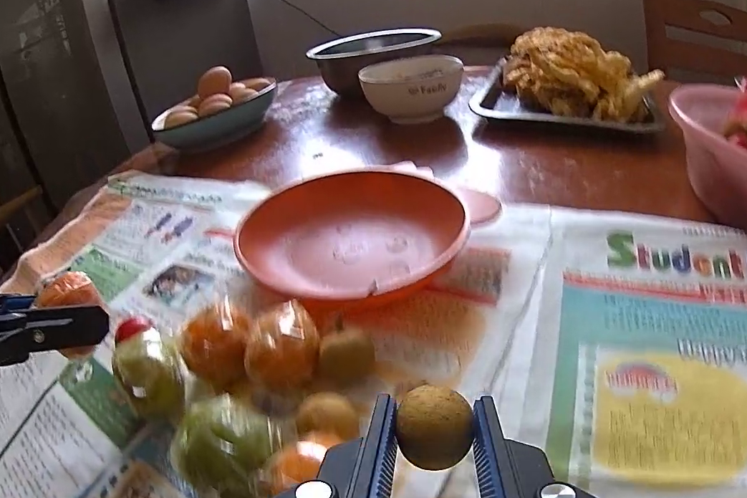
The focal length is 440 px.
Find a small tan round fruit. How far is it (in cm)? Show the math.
Position in the image: (432, 419)
Edges: (434, 386), (434, 470)
Size in the image = 470 − 386 = 84 px
True size ≈ 2.3 cm
Distance from the camera = focal length × true size ÷ size in the image = 440 × 2.3 ÷ 84 = 12.0 cm
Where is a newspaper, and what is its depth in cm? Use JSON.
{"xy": [66, 423], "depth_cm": 19.3}
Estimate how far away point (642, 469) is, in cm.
15.9
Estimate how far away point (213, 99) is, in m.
0.484
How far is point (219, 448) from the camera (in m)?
0.143
